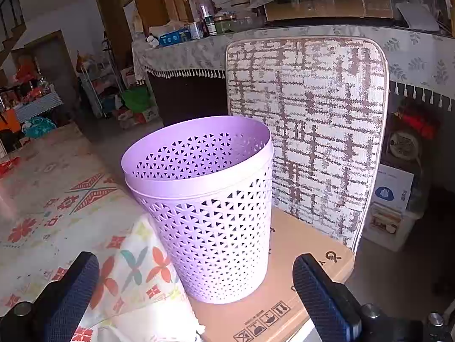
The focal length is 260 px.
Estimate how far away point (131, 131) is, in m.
3.06
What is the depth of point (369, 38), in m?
0.51
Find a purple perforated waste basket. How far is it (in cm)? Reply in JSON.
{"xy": [213, 203], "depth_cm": 28.1}
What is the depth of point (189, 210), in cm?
28.5
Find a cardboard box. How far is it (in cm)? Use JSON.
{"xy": [268, 309], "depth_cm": 37.4}
